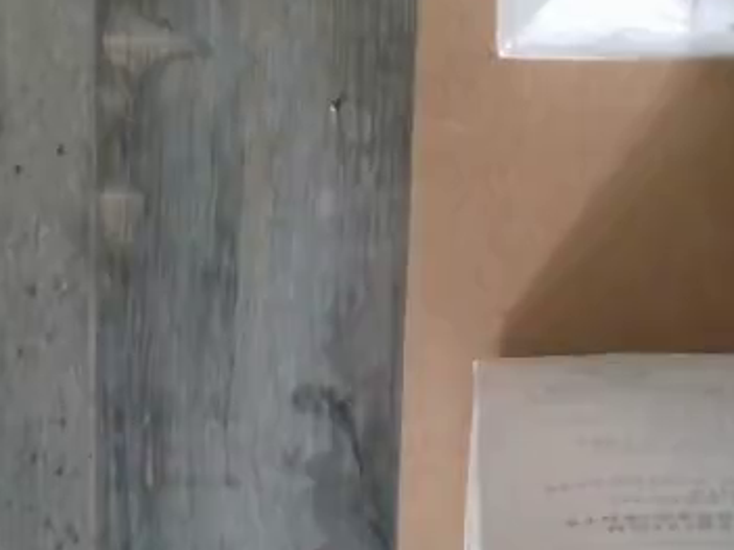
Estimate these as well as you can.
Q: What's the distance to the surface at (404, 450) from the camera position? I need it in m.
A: 0.305 meters
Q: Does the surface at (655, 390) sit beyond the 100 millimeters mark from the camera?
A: yes
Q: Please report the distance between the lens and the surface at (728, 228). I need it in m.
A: 0.292 meters
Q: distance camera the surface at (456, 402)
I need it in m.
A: 0.302 meters
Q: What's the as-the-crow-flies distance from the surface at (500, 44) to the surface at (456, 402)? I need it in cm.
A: 8.5 centimeters
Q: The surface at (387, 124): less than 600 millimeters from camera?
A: yes
